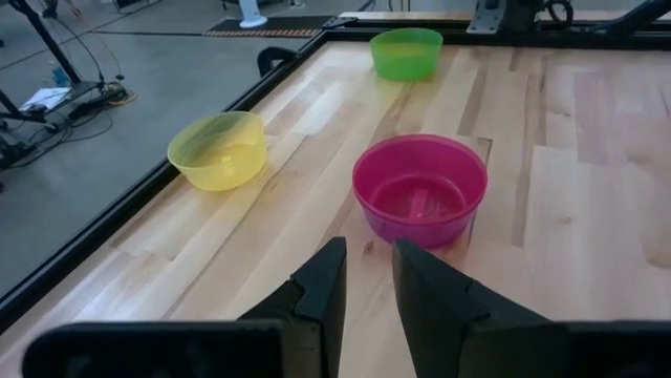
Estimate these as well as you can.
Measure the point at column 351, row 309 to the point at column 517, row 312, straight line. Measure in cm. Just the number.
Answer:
23.5
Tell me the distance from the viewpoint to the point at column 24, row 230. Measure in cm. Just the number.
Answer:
192.6
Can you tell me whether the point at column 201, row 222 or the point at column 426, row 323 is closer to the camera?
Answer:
point at column 426, row 323
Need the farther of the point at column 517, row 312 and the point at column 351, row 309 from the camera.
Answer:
point at column 351, row 309
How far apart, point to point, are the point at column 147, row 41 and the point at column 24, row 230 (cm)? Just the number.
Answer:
305.3
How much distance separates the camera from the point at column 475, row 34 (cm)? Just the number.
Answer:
60.6
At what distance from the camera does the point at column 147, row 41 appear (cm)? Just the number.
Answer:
411.2
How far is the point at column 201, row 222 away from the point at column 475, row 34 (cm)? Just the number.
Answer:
55.8
